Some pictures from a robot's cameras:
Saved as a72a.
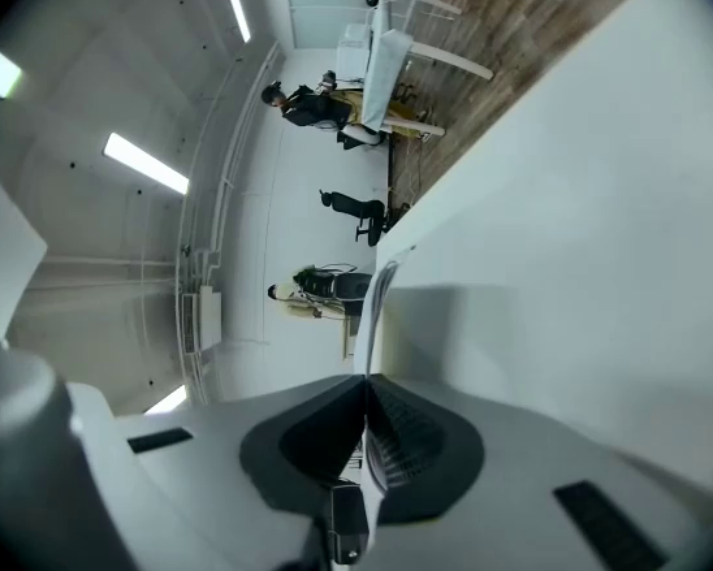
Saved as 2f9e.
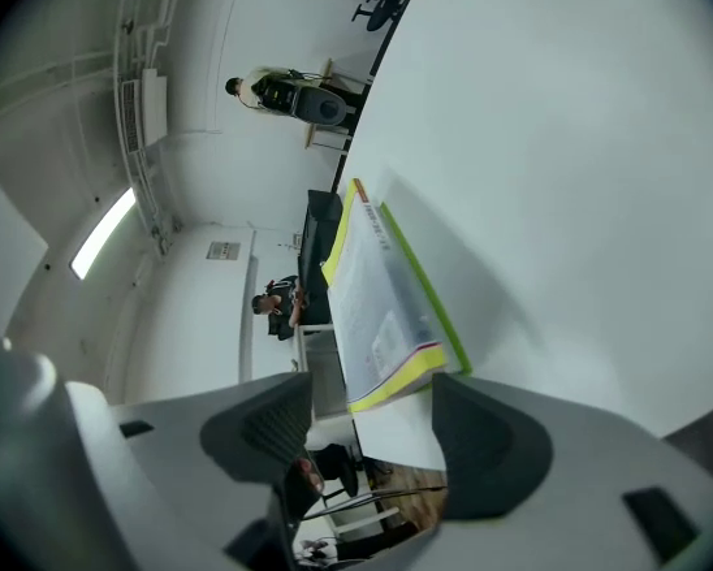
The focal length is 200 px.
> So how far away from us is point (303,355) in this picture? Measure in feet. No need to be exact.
6
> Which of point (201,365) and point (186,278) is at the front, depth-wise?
point (201,365)
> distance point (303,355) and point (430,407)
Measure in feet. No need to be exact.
6
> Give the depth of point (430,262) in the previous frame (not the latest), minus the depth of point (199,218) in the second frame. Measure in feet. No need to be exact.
-10
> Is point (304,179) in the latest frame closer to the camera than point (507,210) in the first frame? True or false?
false
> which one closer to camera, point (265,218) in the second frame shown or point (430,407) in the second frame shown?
point (430,407) in the second frame shown
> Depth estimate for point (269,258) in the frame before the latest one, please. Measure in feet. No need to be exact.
10
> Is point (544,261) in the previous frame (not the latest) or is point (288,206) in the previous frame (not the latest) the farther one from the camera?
point (288,206) in the previous frame (not the latest)
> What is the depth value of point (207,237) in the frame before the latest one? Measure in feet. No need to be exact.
9
